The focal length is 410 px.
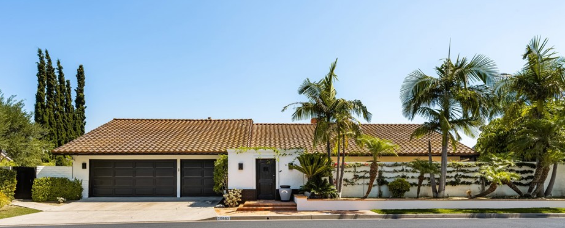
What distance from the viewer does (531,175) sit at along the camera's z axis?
17.8 metres

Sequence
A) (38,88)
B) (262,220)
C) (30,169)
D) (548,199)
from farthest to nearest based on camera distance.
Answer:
(38,88) > (30,169) > (548,199) > (262,220)

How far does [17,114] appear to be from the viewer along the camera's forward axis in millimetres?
16950

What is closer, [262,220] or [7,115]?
[262,220]

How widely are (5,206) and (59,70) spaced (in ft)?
48.2

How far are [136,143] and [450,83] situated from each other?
1463 centimetres

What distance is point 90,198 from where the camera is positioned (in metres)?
19.0

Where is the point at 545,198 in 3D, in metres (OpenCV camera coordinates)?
(10.04, 3.26, 15.70)

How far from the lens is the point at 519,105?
17.4 metres

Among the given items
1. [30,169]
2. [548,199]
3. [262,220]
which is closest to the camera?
[262,220]

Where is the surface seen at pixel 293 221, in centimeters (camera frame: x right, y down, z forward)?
(33, 337, 1277)

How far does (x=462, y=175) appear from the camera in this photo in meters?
17.4

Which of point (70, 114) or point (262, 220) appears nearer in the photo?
point (262, 220)

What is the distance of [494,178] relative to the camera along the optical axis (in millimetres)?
15865

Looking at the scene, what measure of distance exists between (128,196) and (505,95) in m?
17.7

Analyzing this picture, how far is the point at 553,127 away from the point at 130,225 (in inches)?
630

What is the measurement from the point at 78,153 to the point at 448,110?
16.1m

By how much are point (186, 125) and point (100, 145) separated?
5.76 metres

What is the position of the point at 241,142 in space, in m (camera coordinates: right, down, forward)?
(-2.07, 1.47, 20.79)

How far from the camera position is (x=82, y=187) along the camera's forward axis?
1896 centimetres

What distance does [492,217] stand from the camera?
45.2 feet

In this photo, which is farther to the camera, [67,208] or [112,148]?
[112,148]

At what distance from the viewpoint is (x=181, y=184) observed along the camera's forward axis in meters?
19.5
